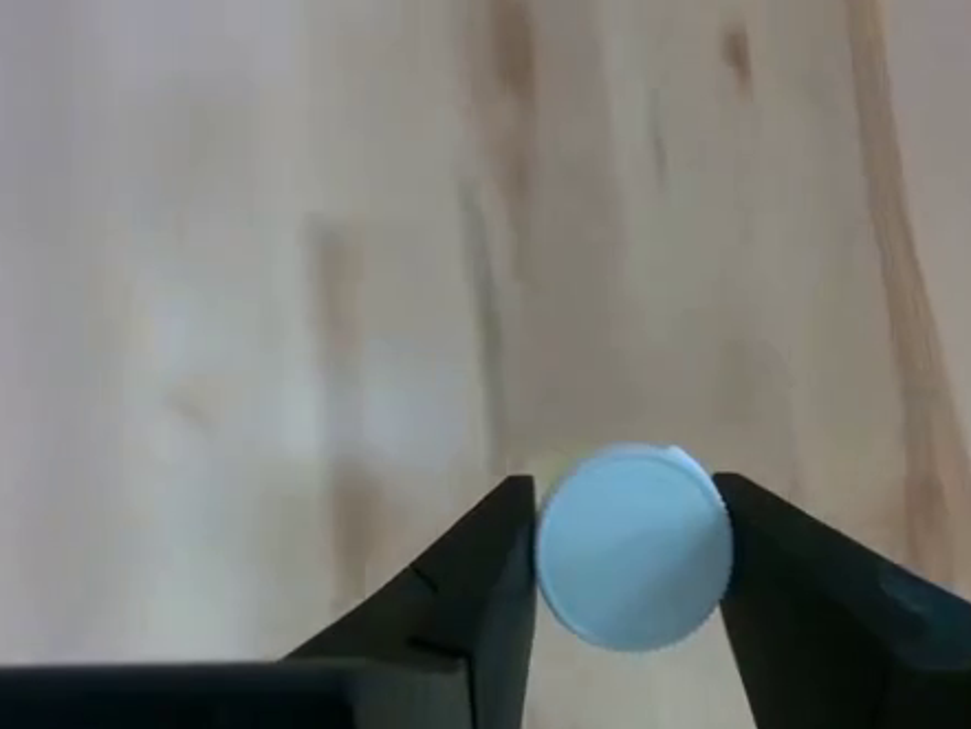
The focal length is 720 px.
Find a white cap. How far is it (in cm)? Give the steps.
Location: (633, 553)
Opposite edges: (634, 445), (634, 650)
Span in pixels = 650 - 445 = 205 px
Actual span ≈ 2.6 cm
Distance = focal length * actual span / span in pixels = 720 * 2.6 / 205 = 9.1 cm
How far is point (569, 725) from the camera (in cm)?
19.2
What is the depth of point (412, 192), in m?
0.197
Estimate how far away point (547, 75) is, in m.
0.205
